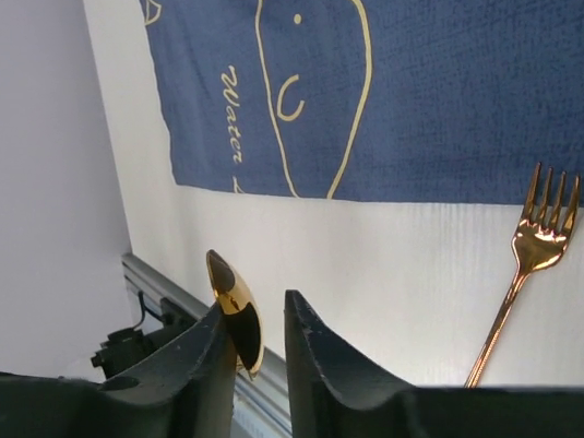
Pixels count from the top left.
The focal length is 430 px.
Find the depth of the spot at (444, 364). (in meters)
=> Roughly 0.279 m.
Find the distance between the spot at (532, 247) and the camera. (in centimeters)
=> Maybe 21.7 cm.
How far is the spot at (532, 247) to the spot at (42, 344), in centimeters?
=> Roughly 84.4 cm.
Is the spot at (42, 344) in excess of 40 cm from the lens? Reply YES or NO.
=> YES
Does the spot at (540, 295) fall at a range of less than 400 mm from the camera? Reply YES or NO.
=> YES
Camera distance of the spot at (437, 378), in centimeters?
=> 28.8 cm, roughly.
